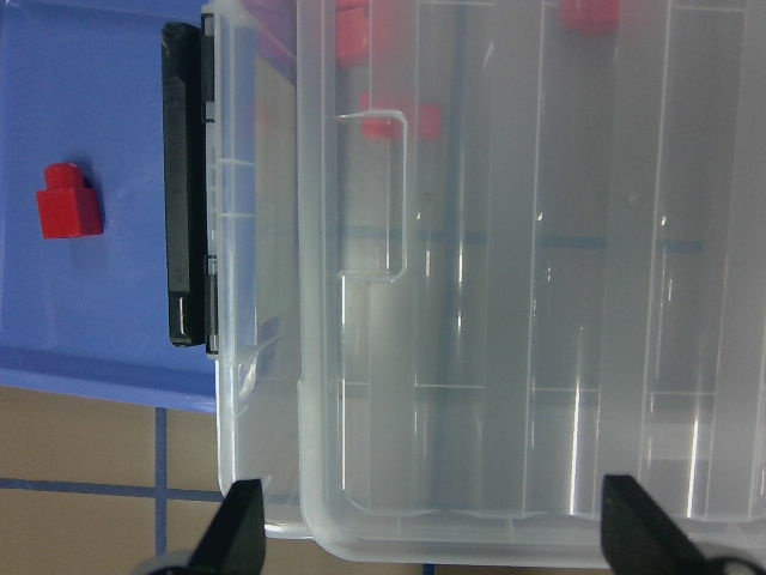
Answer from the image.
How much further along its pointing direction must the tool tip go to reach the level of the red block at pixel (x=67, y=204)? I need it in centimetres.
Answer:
27.3 centimetres.
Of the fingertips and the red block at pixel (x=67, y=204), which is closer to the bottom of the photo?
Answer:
The fingertips.
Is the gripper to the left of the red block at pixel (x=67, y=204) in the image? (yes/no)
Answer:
No.
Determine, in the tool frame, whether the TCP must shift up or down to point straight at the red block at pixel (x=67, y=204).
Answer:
Up.
